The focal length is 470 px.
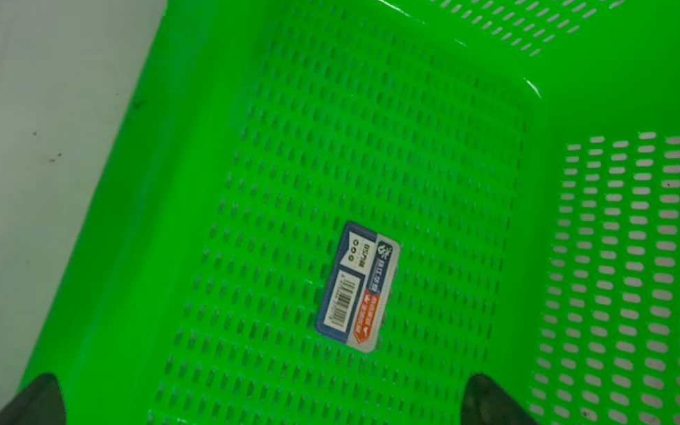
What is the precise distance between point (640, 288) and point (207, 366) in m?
0.21

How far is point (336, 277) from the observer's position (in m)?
0.24

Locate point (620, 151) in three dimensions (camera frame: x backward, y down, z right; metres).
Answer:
(-0.272, -0.033, 0.145)

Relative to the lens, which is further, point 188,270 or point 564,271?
point 564,271

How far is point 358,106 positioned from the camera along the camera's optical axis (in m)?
0.25

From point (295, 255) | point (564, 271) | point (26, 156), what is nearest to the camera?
point (26, 156)

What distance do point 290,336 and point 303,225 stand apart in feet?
0.16

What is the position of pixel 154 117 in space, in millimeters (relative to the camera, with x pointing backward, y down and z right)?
(-118, -24, -50)

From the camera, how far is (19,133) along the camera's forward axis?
0.18 metres

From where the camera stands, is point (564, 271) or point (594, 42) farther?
point (564, 271)

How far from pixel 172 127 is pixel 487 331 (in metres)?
0.22

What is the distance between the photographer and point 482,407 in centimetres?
9.8

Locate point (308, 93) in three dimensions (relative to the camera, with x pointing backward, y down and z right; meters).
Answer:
(-0.238, -0.058, -0.018)

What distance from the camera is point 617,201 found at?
269mm

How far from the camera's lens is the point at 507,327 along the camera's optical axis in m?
0.29

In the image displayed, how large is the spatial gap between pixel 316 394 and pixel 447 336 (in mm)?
78

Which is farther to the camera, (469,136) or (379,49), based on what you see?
(469,136)

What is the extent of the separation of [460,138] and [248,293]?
0.480 ft

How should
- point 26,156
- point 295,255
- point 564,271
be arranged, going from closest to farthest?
point 26,156 < point 295,255 < point 564,271

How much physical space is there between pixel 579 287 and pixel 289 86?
18.1 centimetres

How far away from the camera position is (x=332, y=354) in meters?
0.24

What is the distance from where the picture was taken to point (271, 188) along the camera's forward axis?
0.751 ft

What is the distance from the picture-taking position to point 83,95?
19.6cm
